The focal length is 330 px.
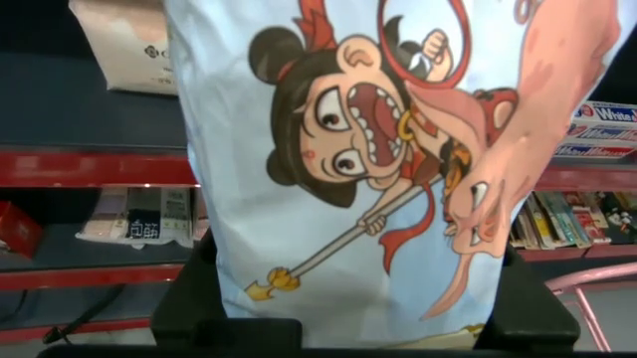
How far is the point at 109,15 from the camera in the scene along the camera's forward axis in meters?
0.30

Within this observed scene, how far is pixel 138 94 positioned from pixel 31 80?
11.0 cm

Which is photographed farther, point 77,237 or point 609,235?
point 609,235

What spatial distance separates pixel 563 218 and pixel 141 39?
3.665 feet

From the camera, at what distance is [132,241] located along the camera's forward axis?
639 millimetres

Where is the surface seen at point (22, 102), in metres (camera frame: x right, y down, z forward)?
(-0.310, -0.080, 0.338)

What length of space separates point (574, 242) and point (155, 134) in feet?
3.57

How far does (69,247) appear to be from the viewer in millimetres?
648

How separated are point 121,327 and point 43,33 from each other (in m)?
0.86

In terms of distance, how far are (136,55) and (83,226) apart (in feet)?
1.64

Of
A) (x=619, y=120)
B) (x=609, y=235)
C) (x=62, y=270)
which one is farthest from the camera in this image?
(x=609, y=235)

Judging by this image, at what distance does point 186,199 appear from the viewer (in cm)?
72.5

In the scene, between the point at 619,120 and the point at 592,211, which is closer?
the point at 619,120

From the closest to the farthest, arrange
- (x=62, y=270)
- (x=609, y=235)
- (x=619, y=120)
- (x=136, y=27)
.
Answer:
(x=136, y=27) → (x=619, y=120) → (x=62, y=270) → (x=609, y=235)

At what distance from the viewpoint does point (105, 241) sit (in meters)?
0.66

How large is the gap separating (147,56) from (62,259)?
54.2cm

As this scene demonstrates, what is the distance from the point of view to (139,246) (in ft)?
2.18

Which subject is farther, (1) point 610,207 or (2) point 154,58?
(1) point 610,207

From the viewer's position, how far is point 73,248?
0.65 metres

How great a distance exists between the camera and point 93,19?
11.62 inches

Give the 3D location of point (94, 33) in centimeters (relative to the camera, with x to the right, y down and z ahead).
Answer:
(-21.0, -13.7, 30.2)

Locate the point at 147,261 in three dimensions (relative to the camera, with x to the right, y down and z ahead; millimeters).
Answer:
(-354, 170, 670)

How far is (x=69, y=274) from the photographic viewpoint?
2.093ft
